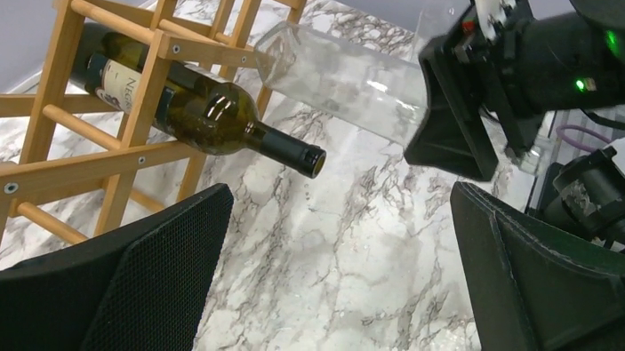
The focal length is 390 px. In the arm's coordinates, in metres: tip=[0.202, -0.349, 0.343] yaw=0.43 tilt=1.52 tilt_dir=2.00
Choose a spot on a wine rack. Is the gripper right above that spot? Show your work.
Wine rack: at (37, 181)
Where the gripper would land: (324, 345)
Gap right in the image ≈ -0.201 m
Gap up in the image ≈ 0.063 m
Image right, in the arm's axes = (cos(yaw), sin(yaw)) = (cos(0.43), sin(0.43)) = (0.909, 0.417)
Image up, in the arm's axes = (-sin(yaw), cos(yaw)) = (-0.417, 0.909)
Move = gap right × image right + gap up × image up = -0.201 × (0.909, 0.417) + 0.063 × (-0.417, 0.909) = (-0.209, -0.027) m
New position = tip + move = (0.202, -0.349) + (-0.209, -0.027) = (-0.007, -0.376) m
Length of the move = √((-0.209)² + (-0.027)²) = 0.211 m
Lined up (within 0.02 m)? 0.211 ≥ 0.02, so no
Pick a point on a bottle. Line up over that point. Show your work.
Bottle: at (207, 115)
Where the gripper would land: (324, 345)
Gap right in the image ≈ -0.118 m
Gap up in the image ≈ 0.161 m
Image right, in the arm's axes = (cos(yaw), sin(yaw)) = (cos(0.43), sin(0.43)) = (0.909, 0.417)
Image up, in the arm's axes = (-sin(yaw), cos(yaw)) = (-0.417, 0.909)
Move = gap right × image right + gap up × image up = -0.118 × (0.909, 0.417) + 0.161 × (-0.417, 0.909) = (-0.174, 0.097) m
New position = tip + move = (0.202, -0.349) + (-0.174, 0.097) = (0.028, -0.252) m
Length of the move = √((-0.174)² + 0.097²) = 0.199 m
Already lined up (within 0.02 m)? 0.199 ≥ 0.02, so no
